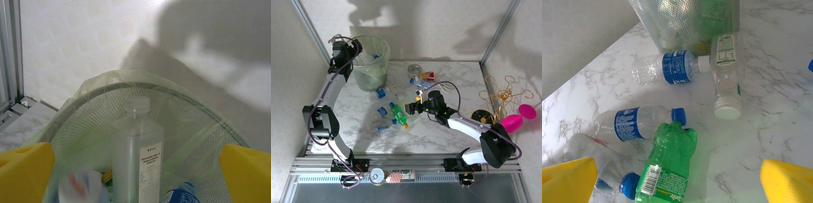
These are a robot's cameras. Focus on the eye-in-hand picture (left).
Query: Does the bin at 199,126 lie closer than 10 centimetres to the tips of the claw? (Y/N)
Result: N
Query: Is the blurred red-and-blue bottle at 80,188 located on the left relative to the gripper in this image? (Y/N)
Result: Y
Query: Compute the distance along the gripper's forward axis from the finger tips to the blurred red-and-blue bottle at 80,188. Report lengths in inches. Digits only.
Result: 2.0
